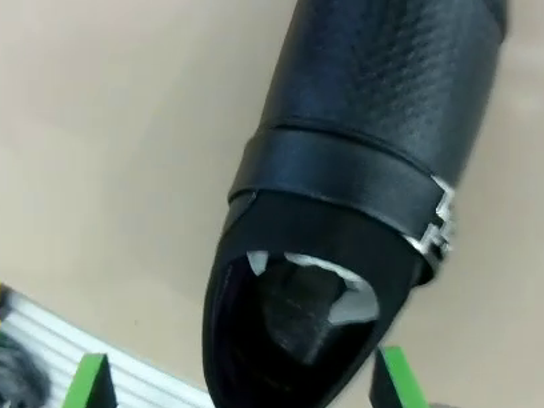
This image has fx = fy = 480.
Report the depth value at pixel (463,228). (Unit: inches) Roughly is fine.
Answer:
9 inches
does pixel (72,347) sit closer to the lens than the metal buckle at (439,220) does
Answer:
No
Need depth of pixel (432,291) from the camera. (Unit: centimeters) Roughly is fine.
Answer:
25 centimeters
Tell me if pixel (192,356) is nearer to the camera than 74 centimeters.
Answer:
Yes
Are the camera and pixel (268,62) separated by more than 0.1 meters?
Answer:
Yes
